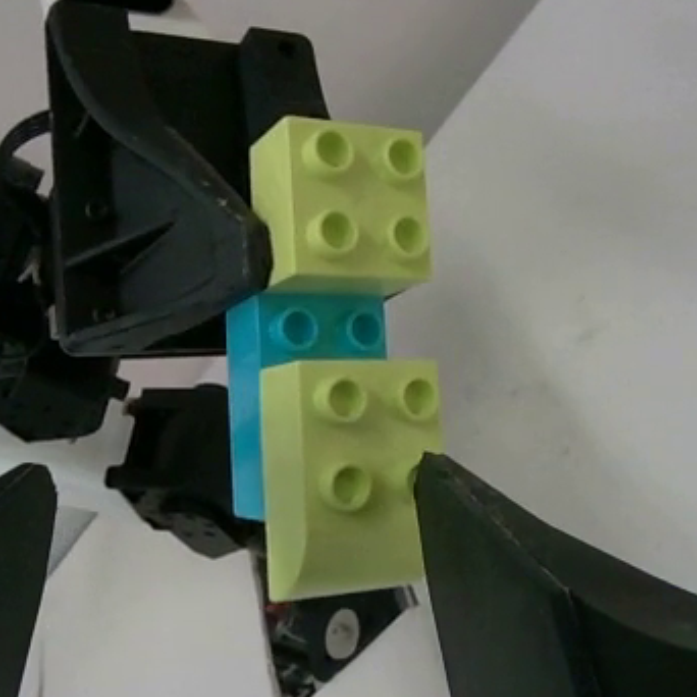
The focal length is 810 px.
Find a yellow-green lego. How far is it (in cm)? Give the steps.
Position in the image: (351, 426)
Opposite edges: (349, 362), (356, 590)
Size in the image = √((356 - 349)² + (590 - 362)²) = 228 px
Physical size ≈ 4.4 cm
Distance from the camera = focal length × physical size / size in the image = 810 × 4.4 / 228 = 15.6 cm
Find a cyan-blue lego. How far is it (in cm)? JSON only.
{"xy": [274, 329], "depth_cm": 16.6}
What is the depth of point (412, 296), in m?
0.568
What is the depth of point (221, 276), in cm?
16.9
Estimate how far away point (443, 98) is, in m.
0.702
